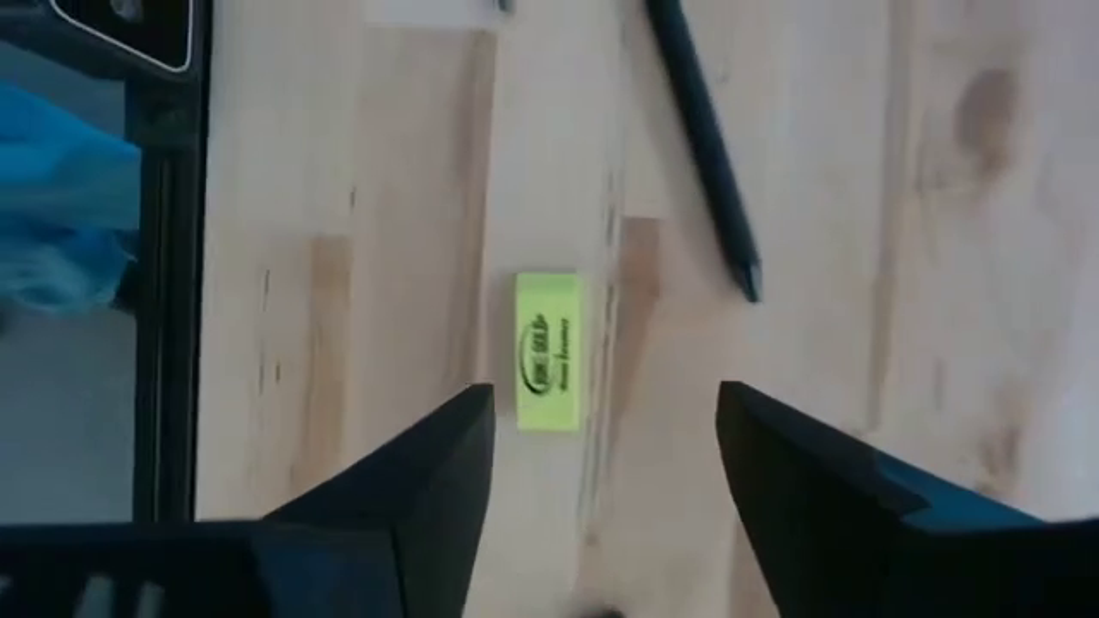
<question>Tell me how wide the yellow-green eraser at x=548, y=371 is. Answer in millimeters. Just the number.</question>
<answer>20</answer>
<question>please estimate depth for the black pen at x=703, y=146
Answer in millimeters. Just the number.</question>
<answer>171</answer>
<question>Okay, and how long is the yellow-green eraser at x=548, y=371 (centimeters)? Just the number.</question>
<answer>5.1</answer>
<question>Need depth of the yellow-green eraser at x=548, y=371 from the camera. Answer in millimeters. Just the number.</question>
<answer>178</answer>
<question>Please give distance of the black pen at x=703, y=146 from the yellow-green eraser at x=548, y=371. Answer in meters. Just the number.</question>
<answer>0.085</answer>
